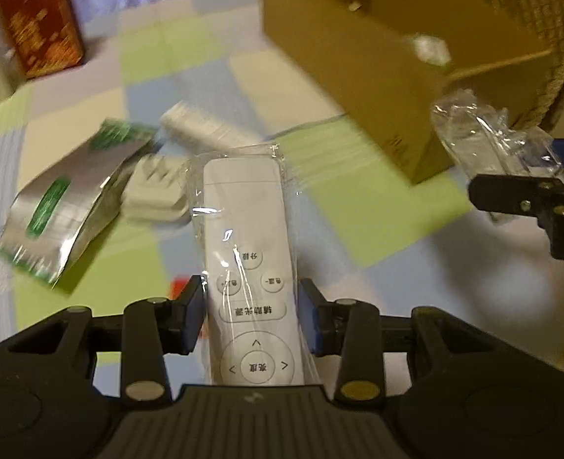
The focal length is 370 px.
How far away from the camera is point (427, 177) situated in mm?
351

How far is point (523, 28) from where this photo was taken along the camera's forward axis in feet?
1.037

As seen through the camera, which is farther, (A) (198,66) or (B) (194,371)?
(A) (198,66)

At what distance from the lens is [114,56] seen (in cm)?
47.0

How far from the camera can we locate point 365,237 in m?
0.314

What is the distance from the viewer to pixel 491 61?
0.384m

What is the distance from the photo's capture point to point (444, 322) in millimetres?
91

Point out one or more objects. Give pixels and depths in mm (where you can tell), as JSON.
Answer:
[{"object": "box", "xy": [364, 44], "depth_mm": 308}, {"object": "white remote", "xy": [248, 256], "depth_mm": 153}, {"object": "white plug adapter", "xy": [155, 192], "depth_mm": 302}, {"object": "long white carton", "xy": [206, 128], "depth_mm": 327}, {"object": "silver foil pouch", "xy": [63, 202], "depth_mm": 275}, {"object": "wicker chair", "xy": [551, 15]}]

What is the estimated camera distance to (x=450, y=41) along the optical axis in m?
0.429

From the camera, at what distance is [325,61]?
1.271 ft

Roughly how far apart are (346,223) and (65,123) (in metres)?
0.354

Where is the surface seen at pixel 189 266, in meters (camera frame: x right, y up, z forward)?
(-0.075, -0.031, 0.293)

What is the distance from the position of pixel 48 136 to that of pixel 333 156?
33.9cm

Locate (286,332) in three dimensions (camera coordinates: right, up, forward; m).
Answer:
(0.002, -0.041, 0.143)

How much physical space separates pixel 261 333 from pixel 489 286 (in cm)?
24.1

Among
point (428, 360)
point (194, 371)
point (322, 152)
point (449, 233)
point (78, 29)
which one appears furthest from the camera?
point (78, 29)

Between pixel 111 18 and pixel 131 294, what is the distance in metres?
0.560

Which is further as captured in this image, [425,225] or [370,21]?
[425,225]
